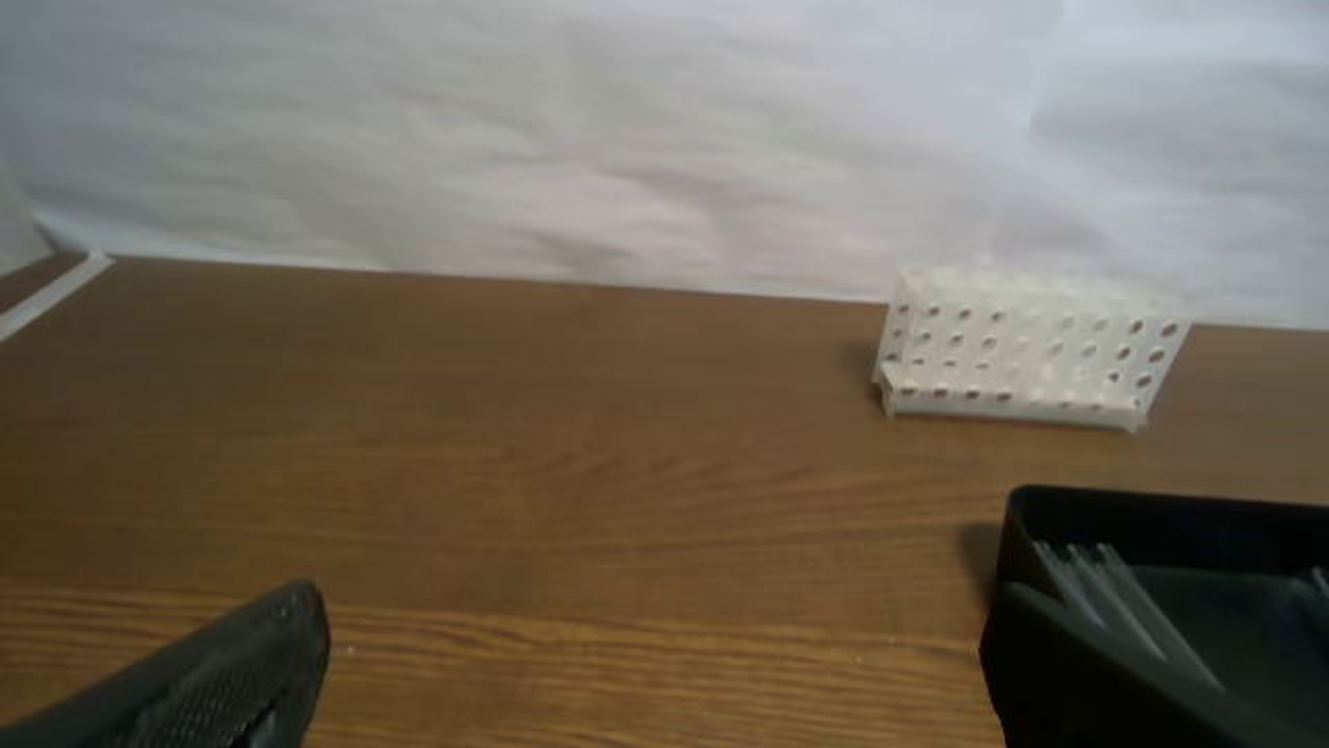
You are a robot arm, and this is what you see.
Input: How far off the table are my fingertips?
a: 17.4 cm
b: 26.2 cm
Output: a
